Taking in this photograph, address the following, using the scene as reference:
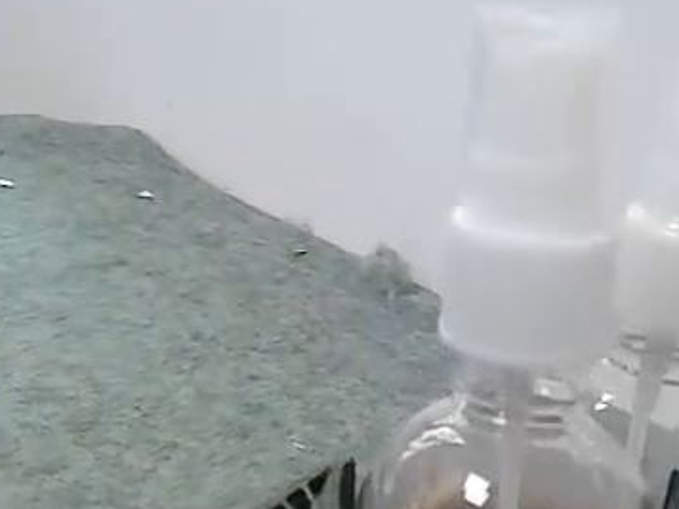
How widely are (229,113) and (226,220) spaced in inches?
2.47

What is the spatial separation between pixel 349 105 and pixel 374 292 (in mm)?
91

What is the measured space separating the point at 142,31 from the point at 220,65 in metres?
0.072

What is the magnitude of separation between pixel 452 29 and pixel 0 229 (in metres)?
0.216

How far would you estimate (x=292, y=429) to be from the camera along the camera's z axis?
0.935 ft

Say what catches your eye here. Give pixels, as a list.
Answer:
- held bottle (529, 256)

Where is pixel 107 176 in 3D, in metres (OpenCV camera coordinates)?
(-0.121, -0.041, 0.476)

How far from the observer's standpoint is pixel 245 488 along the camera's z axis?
0.256 metres

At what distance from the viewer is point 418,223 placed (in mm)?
394

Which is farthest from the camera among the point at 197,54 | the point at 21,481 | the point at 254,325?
the point at 197,54

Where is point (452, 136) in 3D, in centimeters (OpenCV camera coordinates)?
(4.9, -5.1, 37.5)

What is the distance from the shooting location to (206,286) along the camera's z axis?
37.4 cm

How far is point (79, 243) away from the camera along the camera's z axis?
400 mm

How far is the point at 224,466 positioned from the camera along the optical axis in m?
0.266

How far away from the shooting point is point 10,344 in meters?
0.318

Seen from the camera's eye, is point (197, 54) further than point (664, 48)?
Yes

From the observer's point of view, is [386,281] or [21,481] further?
[386,281]

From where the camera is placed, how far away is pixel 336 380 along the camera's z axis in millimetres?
315
